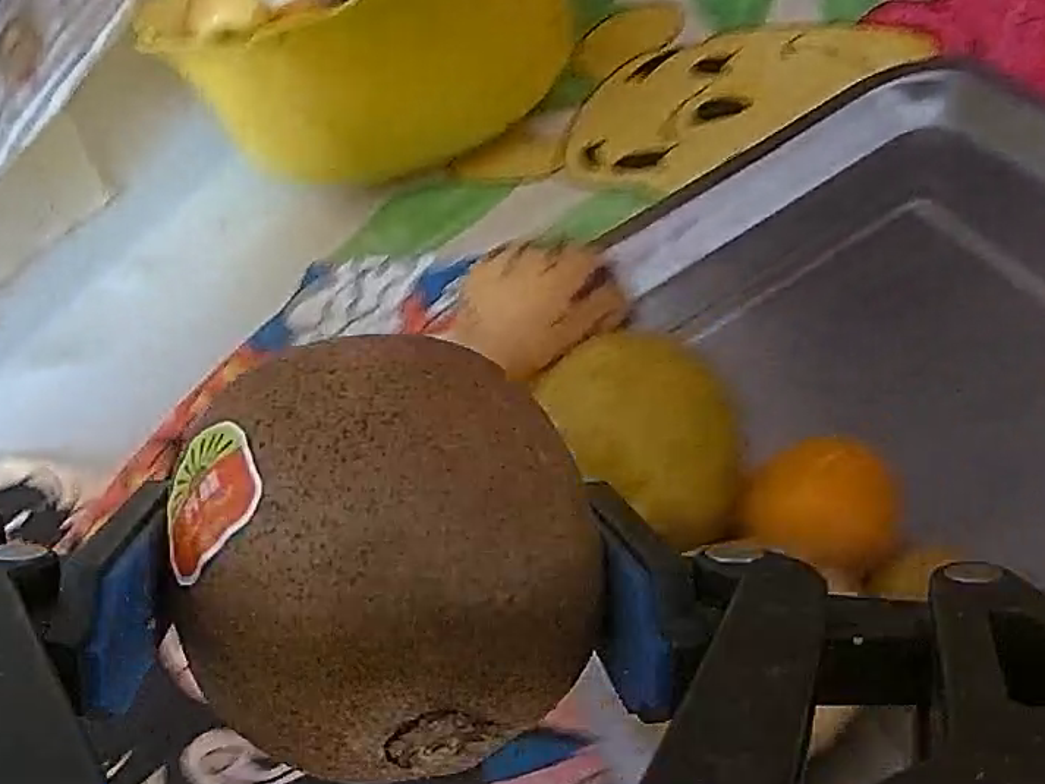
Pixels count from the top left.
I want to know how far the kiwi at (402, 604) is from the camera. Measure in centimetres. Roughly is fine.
11cm
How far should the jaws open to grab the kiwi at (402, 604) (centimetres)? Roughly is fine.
5cm
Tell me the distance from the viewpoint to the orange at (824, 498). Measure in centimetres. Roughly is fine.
21cm
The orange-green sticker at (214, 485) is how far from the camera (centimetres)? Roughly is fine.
12cm
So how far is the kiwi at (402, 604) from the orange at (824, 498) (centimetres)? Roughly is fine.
13cm
